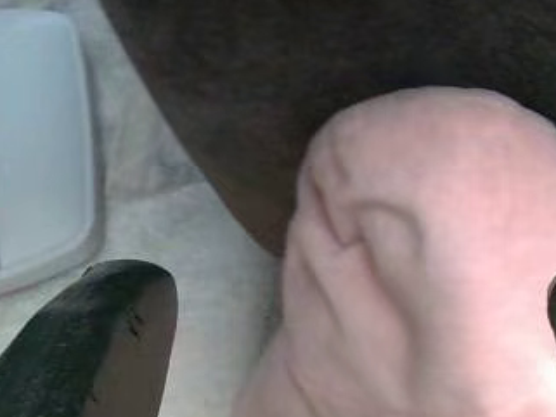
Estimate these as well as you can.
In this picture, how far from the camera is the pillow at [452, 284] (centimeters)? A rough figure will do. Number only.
21
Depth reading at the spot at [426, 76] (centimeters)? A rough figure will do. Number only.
23
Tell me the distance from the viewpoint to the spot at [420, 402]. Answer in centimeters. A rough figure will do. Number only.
22
